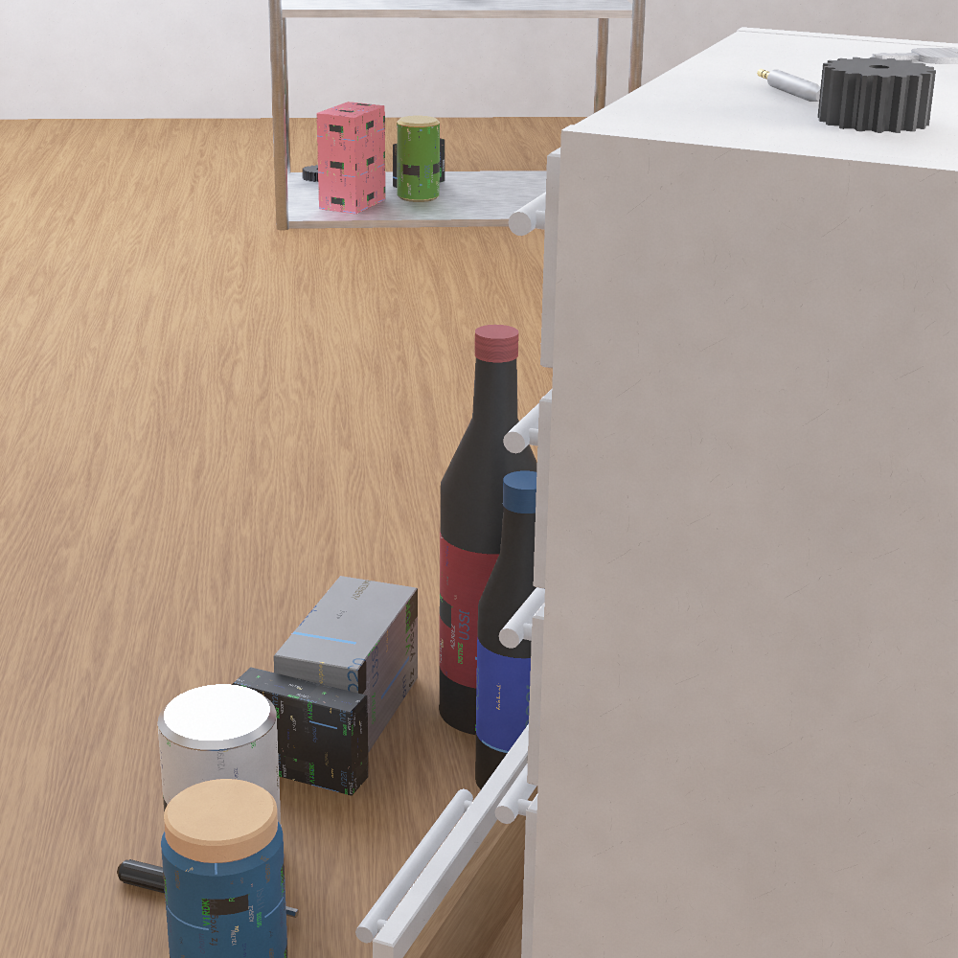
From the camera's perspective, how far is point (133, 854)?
1.089 metres

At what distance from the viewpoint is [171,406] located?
1812mm

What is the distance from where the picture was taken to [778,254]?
62.3 cm

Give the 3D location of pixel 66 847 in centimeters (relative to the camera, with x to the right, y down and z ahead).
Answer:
(-27.2, 24.3, 109.5)

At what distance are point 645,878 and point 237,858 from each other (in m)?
0.263

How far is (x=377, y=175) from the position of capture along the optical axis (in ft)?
8.360

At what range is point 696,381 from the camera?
65.6 cm

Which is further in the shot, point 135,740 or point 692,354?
point 135,740

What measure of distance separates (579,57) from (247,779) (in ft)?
7.866

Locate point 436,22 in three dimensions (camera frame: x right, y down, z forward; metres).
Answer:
(-0.080, -0.861, 3.134)

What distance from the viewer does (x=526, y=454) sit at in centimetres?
116.0

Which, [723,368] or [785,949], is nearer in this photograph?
[723,368]

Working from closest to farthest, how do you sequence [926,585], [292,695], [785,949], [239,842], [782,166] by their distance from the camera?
[782,166] → [926,585] → [785,949] → [239,842] → [292,695]

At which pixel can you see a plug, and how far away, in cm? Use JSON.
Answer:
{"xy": [791, 84], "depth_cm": 70.5}

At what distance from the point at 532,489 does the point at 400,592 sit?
0.736ft

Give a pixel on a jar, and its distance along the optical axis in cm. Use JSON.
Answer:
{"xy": [224, 873], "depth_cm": 91.3}

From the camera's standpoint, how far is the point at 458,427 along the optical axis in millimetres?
1770

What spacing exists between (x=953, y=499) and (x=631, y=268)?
152 mm

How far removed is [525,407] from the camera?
5.989 feet
